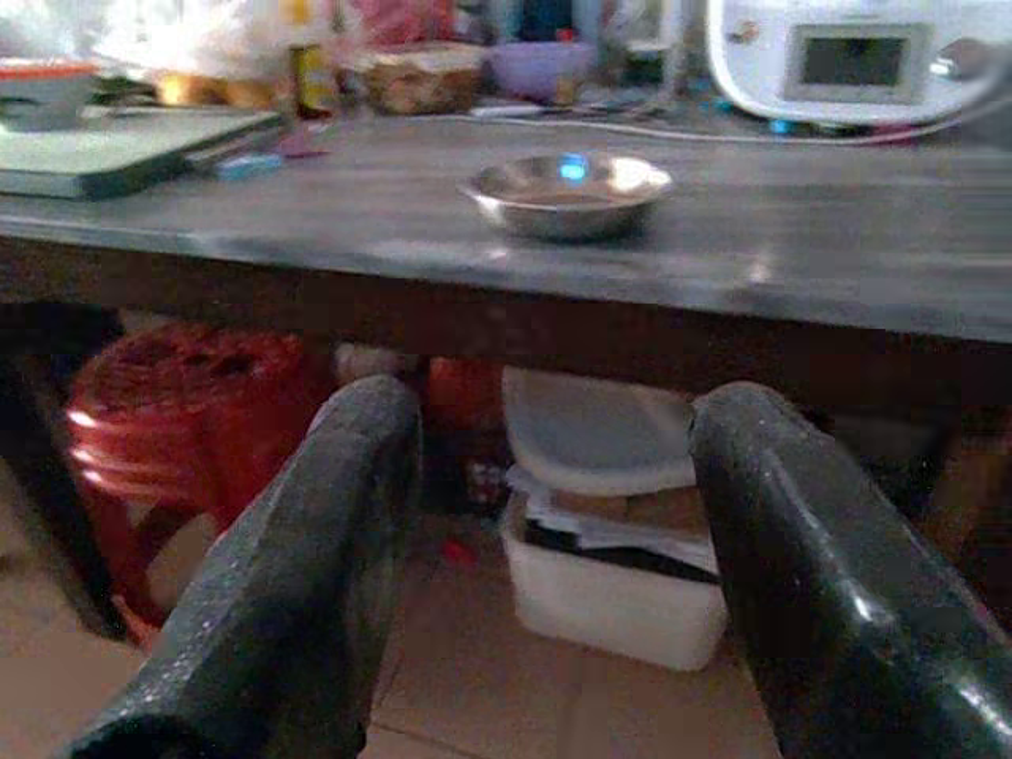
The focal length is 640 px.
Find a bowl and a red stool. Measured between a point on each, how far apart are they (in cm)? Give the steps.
Bowl: pixel (539, 209), depth ≈ 38.3 cm
Red stool: pixel (187, 415), depth ≈ 67.0 cm
Offset across the image ≈ 38.3 cm
Depth offset = 67.0 - 38.3 = 28.7 cm
Distance = sqrt(offset across the image^2 + depth offset^2) = sqrt(38.3^2 + 28.7^2) = 47.9 cm
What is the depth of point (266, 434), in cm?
70.9
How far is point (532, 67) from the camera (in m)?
0.786
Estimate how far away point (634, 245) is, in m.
0.390
